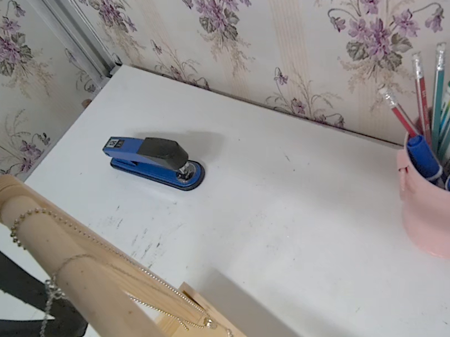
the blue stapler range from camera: 18.5 inches.
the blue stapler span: 5.7 inches.
